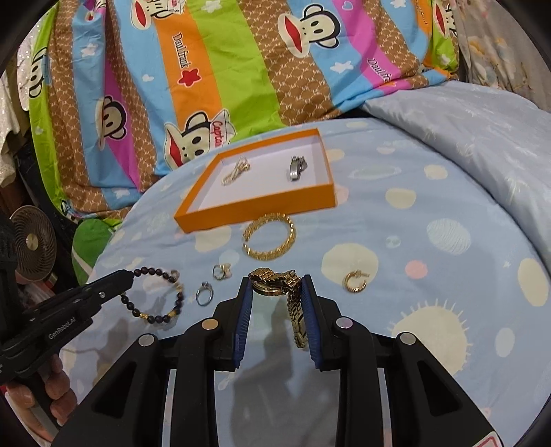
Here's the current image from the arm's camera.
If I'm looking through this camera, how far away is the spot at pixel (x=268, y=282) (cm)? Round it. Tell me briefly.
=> 12 cm or so.
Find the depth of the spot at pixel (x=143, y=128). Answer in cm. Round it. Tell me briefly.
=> Roughly 55 cm from the viewpoint.
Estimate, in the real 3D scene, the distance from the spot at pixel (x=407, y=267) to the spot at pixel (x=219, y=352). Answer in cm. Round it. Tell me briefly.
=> approx 15 cm
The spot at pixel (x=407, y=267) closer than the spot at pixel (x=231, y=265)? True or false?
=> True
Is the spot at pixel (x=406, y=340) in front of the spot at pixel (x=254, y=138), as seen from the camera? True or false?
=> True
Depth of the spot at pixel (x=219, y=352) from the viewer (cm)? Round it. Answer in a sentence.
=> I'd say 6 cm.
